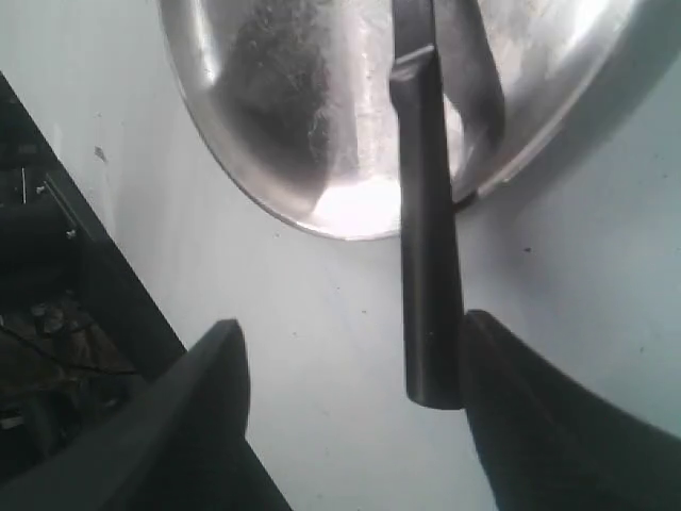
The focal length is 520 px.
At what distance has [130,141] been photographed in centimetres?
41.0

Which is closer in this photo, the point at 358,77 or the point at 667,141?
the point at 667,141

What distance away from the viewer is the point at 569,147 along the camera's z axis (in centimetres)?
17.3

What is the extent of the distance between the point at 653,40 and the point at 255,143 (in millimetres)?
179

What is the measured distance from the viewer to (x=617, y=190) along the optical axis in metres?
0.16

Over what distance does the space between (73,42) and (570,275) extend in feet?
1.51

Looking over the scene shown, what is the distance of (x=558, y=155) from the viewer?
177mm

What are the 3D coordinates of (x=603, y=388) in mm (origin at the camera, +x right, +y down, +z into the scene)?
(88, 52, 175)

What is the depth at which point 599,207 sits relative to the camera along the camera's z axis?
169mm

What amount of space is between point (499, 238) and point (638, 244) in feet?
0.15

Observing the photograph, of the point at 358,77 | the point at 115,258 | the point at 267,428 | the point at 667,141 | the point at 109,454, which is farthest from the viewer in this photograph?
the point at 115,258

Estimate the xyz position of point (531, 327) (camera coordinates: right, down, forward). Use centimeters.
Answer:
(7.0, 3.5, 19.1)

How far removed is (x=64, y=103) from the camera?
0.50 m

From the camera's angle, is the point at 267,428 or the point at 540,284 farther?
the point at 267,428

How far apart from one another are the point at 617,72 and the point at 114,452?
16.5 cm

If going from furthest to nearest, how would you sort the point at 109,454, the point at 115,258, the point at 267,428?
the point at 115,258 > the point at 267,428 > the point at 109,454

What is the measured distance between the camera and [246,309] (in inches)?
12.69

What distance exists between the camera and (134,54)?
38.5cm

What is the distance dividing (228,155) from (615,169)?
0.19m

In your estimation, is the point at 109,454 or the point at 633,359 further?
the point at 633,359

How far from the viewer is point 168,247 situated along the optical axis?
387 millimetres

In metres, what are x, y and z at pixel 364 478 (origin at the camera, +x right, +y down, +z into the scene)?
(0.013, 0.124, 0.264)

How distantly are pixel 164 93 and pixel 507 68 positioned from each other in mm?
256
